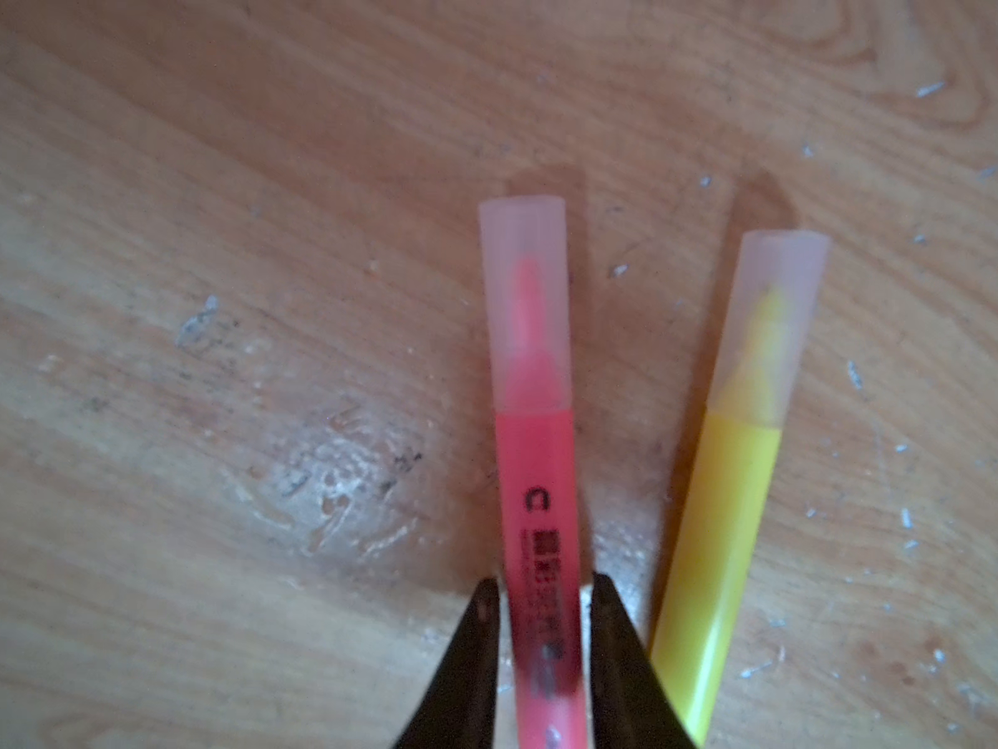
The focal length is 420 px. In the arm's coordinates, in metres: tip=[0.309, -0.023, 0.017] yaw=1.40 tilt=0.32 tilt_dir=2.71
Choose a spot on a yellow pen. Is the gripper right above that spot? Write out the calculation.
Yellow pen: pixel (781, 263)
Going straight down, the gripper lands at: (532, 603)
Gap right in the image: about 0.051 m
Gap up in the image: about 0.070 m
Image right, in the arm's axes = (cos(yaw), sin(yaw)) = (cos(1.40), sin(1.40)) = (0.170, 0.985)
Image up, in the arm's axes = (-sin(yaw), cos(yaw)) = (-0.985, 0.170)
Move = gap right * image right + gap up * image up = 0.051 * (0.170, 0.985) + 0.070 * (-0.985, 0.170) = (-0.060, 0.062) m
New position = tip + move = (0.309, -0.023) + (-0.060, 0.062) = (0.249, 0.039) m
Distance to move = sqrt((-0.060)^2 + 0.062^2) = 0.086 m
Lined up (within 0.02 m)? 0.086 >= 0.02, so no
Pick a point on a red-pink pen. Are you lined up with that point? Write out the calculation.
Red-pink pen: pixel (548, 464)
Going straight down, the gripper lands at: (532, 603)
Gap right in the image: about 0.002 m
Gap up in the image: about 0.034 m
Image right, in the arm's axes = (cos(yaw), sin(yaw)) = (cos(1.40), sin(1.40)) = (0.170, 0.985)
Image up, in the arm's axes = (-sin(yaw), cos(yaw)) = (-0.985, 0.170)
Move = gap right * image right + gap up * image up = 0.002 * (0.170, 0.985) + 0.034 * (-0.985, 0.170) = (-0.033, 0.008) m
New position = tip + move = (0.309, -0.023) + (-0.033, 0.008) = (0.276, -0.015) m
Distance to move = sqrt((-0.033)^2 + 0.008^2) = 0.034 m
Lined up (within 0.02 m)? 0.034 >= 0.02, so no
